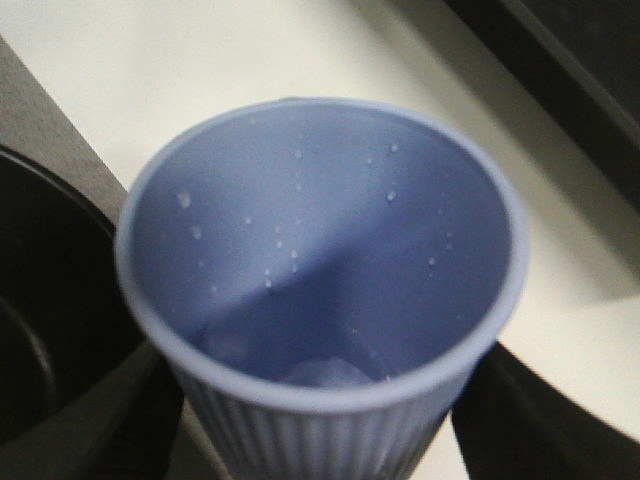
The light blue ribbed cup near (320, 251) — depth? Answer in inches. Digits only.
5.7
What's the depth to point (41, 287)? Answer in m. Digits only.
0.252
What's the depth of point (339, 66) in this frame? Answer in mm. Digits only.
346
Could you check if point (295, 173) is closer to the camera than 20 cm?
yes
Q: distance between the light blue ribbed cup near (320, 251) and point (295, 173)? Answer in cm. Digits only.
2.8
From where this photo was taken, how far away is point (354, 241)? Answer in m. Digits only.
0.139
